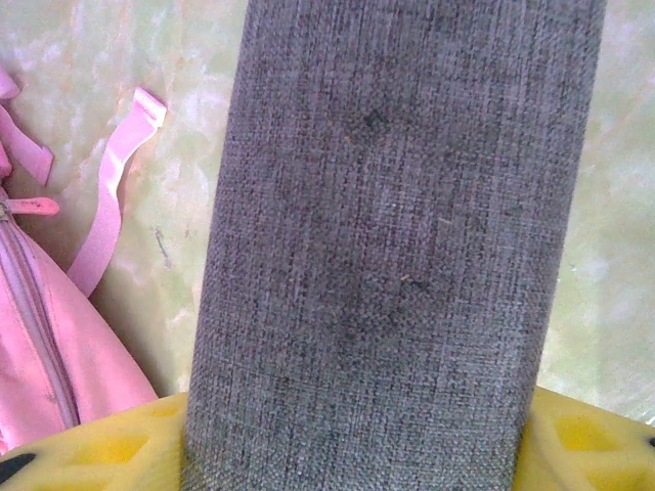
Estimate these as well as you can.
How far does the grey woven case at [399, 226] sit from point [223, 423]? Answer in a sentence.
From point [223, 423] to the grey woven case at [399, 226] it is 4.5 cm.

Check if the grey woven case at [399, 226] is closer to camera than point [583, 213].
Yes

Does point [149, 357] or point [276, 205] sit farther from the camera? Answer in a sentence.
Comparing point [149, 357] with point [276, 205], the object at greater depth is point [149, 357].

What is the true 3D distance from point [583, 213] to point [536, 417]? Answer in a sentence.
The vector from point [583, 213] to point [536, 417] has a length of 9.6 cm.

